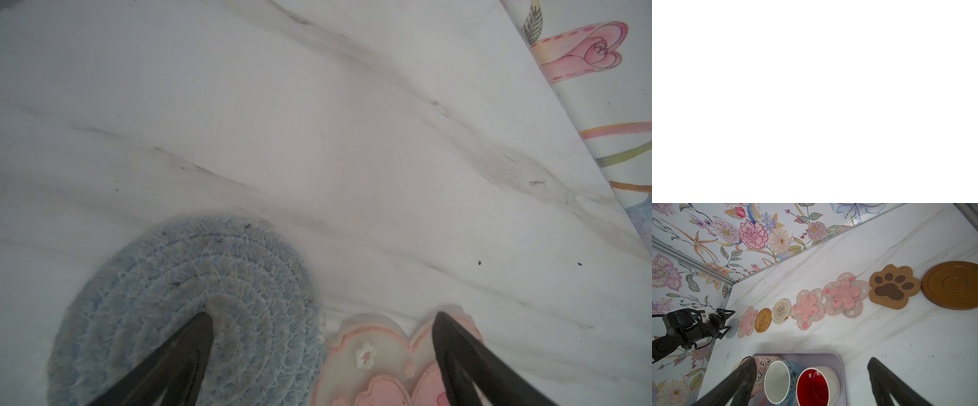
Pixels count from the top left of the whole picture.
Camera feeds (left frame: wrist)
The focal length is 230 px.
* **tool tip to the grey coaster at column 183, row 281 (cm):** 6
